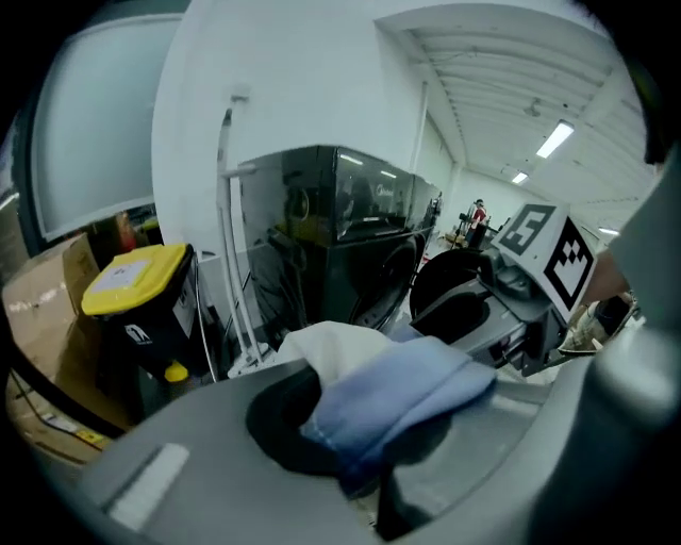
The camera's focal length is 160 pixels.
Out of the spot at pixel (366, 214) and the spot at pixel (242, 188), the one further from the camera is the spot at pixel (242, 188).
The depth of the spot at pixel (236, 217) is 656 mm.
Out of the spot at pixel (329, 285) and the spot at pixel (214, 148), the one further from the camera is the spot at pixel (214, 148).
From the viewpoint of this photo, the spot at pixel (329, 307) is 290 mm away.
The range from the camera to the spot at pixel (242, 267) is 630 mm.
